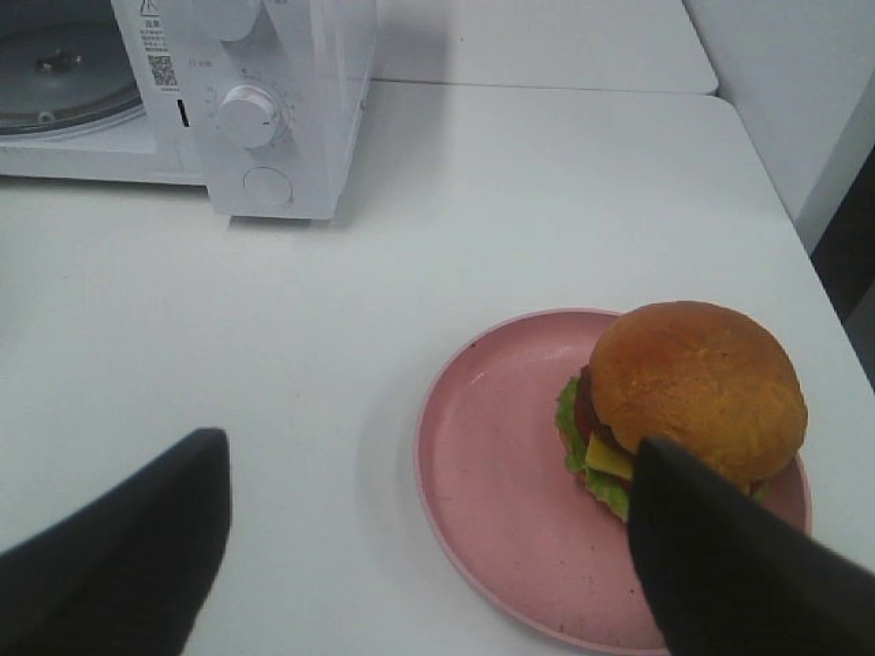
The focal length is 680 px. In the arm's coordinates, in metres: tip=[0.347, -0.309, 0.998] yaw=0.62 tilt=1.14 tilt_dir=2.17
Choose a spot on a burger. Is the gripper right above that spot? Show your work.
Burger: at (691, 390)
Spot straight below the gripper: below the picture
Offset right in the picture ≈ 0.122 m
Offset up in the picture ≈ 0.124 m
Picture right, in the arm's axes = (cos(yaw), sin(yaw)) = (cos(0.62), sin(0.62)) = (0.814, 0.581)
Picture up, in the arm's axes = (-sin(yaw), cos(yaw)) = (-0.581, 0.814)
Move = offset right × picture right + offset up × picture up = 0.122 × (0.814, 0.581) + 0.124 × (-0.581, 0.814) = (0.027, 0.172) m
Target = tip + move = (0.347, -0.309) + (0.027, 0.172) = (0.374, -0.137) m
Distance to move = √(0.027² + 0.172²) = 0.174 m
Lined up (within 0.02 m)? 0.174 ≥ 0.02, so no
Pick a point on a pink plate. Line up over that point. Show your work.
Pink plate: at (492, 466)
Spot straight below the gripper: below the picture
Offset right in the picture ≈ 0.043 m
Offset up in the picture ≈ 0.138 m
Picture right, in the arm's axes = (cos(yaw), sin(yaw)) = (cos(0.62), sin(0.62)) = (0.814, 0.581)
Picture up, in the arm's axes = (-sin(yaw), cos(yaw)) = (-0.581, 0.814)
Move = offset right × picture right + offset up × picture up = 0.043 × (0.814, 0.581) + 0.138 × (-0.581, 0.814) = (-0.045, 0.137) m
Target = tip + move = (0.347, -0.309) + (-0.045, 0.137) = (0.302, -0.172) m
Distance to move = √((-0.045)² + 0.137²) = 0.144 m
Lined up before moving (within 0.02 m)? 0.144 ≥ 0.02, so no
